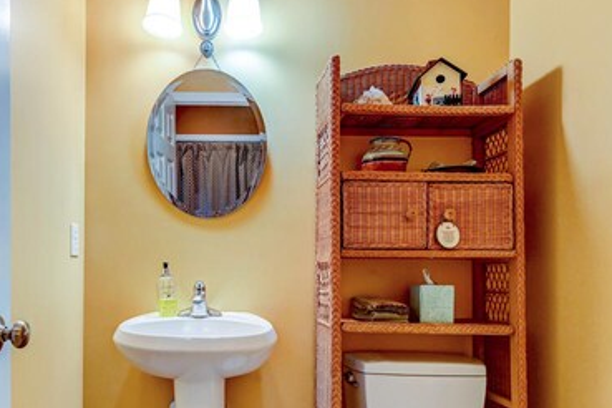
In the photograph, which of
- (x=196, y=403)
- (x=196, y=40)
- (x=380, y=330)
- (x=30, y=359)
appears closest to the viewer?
(x=30, y=359)

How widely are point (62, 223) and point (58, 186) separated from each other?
12 cm

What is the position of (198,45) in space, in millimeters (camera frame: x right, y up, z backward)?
(-443, 604, -1627)

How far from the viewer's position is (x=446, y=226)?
4.71ft

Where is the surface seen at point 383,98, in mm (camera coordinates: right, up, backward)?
(246, 351, -1566)

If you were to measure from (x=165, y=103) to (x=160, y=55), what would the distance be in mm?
192

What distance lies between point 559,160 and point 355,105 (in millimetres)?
696

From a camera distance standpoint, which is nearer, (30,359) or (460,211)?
(30,359)

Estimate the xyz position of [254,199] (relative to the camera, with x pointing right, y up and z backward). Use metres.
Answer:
(-0.22, 0.01, -1.58)

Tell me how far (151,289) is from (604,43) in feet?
5.35

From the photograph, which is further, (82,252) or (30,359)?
(82,252)

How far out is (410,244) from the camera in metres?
1.41

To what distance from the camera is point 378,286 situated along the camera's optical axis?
5.29 ft

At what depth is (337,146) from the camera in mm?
1396

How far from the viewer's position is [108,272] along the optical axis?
142cm

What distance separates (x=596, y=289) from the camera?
4.43ft

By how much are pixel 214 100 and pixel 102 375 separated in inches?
45.4

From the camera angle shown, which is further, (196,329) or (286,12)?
(286,12)

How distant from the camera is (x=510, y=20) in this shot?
188cm

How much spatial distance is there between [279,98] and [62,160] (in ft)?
2.76

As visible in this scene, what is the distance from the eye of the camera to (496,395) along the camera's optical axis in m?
1.52

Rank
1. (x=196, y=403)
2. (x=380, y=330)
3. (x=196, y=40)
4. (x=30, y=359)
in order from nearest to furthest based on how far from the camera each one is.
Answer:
(x=30, y=359) → (x=196, y=403) → (x=380, y=330) → (x=196, y=40)

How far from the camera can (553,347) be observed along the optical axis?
1.46 m
